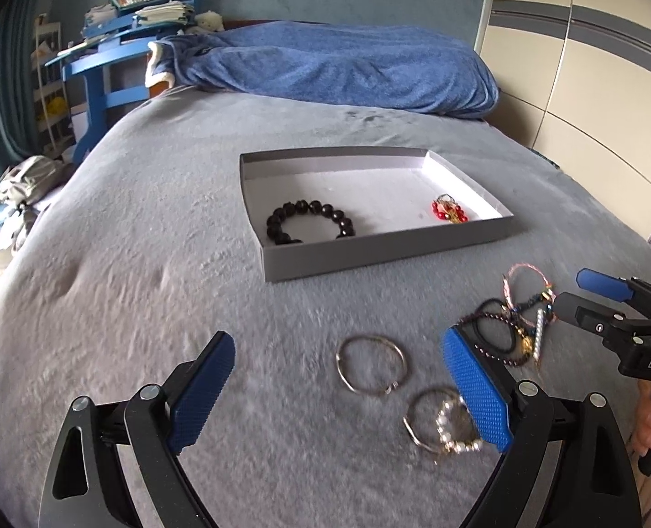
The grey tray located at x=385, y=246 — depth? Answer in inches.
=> ~9.1 in
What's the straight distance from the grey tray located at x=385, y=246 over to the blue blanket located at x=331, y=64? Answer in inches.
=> ~35.6 in
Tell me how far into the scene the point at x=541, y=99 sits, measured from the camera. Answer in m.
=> ~1.029 m
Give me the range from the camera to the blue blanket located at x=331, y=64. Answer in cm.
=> ~81.4 cm
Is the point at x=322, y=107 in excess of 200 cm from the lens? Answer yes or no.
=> No
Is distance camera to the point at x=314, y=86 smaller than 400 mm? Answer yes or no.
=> No
